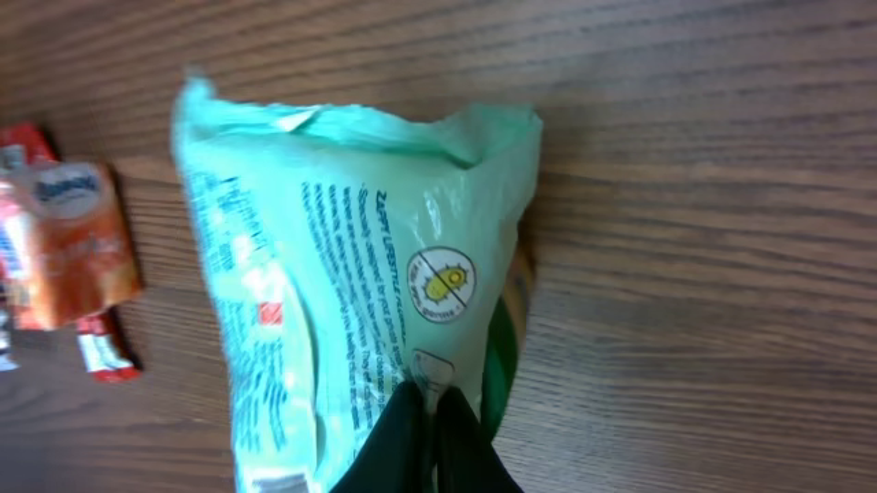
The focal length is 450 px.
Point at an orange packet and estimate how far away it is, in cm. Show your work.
Position in the image: (65, 241)
Opposite edges: (44, 166), (82, 316)
Size in pixels = √((82 − 44)² + (316 − 166)²) = 155 px
Physical size ≈ 7.5 cm
Depth = focal length × physical size ÷ size in pixels = 450 × 7.5 ÷ 155 = 21.8 cm
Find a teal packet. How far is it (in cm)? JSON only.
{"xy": [358, 204], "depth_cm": 8.9}
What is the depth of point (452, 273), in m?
0.09
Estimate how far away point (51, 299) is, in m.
0.21
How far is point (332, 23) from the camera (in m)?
0.18
